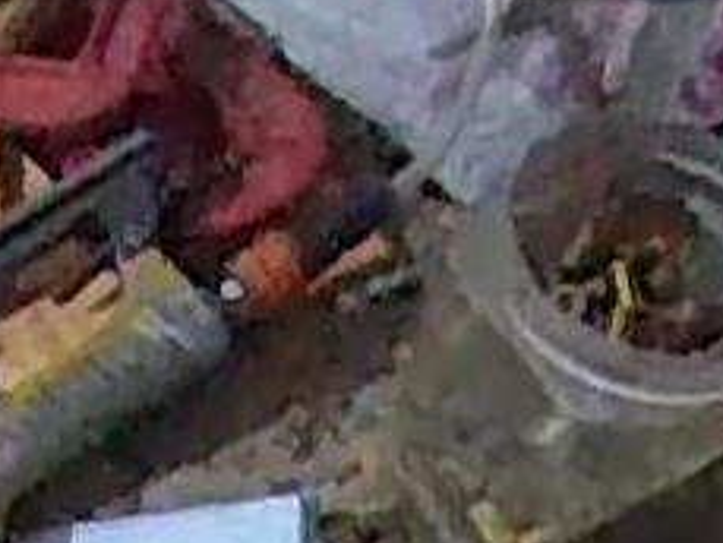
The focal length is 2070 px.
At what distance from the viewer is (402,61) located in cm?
88.5

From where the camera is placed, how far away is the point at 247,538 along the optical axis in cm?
81.3

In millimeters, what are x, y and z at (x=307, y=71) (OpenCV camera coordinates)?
(-24, -90, 933)

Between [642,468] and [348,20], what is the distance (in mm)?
266

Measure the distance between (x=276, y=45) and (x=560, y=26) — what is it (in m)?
0.132

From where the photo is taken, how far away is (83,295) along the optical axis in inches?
33.10

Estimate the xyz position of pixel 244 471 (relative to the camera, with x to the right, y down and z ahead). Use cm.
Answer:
(-4.9, 8.4, 87.0)

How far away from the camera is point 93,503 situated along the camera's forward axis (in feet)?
2.685

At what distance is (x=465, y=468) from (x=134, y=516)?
0.133 meters

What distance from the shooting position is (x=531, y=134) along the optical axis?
92.1cm

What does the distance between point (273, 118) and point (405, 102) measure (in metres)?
0.072

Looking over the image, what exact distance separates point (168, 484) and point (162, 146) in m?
0.150

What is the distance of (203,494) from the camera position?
2.796 feet

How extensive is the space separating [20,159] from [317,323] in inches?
6.18

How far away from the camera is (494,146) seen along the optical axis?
0.917 m

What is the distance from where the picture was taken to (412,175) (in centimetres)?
89.8

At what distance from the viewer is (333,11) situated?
894 millimetres

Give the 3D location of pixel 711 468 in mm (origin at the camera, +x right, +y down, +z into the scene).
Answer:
(121, 68, 736)
